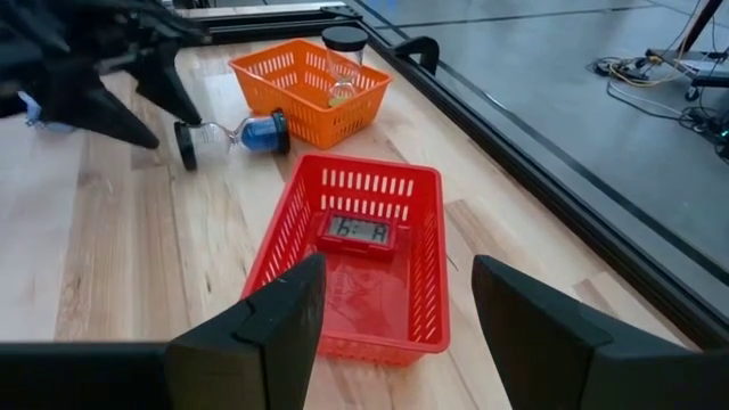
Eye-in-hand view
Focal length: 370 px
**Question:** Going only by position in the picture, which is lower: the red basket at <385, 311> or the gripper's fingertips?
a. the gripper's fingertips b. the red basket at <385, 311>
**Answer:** b

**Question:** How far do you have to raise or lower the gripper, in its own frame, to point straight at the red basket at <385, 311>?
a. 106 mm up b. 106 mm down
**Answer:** b

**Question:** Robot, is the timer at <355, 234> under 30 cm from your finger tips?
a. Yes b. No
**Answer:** a

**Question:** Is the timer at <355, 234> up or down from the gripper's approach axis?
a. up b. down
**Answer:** b

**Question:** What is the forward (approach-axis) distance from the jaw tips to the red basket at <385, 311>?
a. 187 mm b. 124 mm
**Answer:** b

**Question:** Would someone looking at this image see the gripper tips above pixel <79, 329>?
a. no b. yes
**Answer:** b

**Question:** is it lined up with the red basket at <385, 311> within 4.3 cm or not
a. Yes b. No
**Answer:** b

